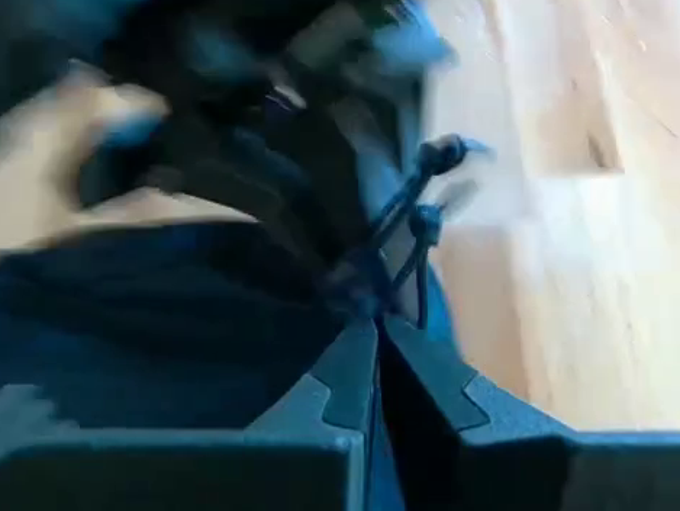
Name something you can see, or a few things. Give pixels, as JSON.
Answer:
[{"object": "thin dark zipper pull cord", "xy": [382, 289]}, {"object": "knotted cord", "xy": [424, 218]}]

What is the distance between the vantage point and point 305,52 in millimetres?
102

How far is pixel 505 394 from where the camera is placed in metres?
0.07

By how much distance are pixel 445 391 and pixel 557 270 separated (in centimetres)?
16.9

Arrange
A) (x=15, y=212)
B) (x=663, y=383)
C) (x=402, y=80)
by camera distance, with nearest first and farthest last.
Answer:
(x=402, y=80)
(x=663, y=383)
(x=15, y=212)

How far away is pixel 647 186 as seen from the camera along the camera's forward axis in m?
0.22

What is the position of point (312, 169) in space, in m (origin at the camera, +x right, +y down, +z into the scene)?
(-0.007, -0.022, 0.119)

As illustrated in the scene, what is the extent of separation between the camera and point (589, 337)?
20.7cm

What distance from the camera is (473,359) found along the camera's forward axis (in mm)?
212

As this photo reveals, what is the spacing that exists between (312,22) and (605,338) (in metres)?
0.18

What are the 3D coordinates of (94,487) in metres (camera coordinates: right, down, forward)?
(-0.018, 0.017, 0.035)

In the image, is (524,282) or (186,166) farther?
(524,282)

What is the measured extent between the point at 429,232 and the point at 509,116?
0.13 meters

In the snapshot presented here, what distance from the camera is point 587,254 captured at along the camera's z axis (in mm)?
215

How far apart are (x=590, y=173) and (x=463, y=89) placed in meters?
0.07

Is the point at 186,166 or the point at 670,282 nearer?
the point at 186,166

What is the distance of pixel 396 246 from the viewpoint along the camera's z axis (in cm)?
12.5

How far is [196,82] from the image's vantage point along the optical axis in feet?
0.36
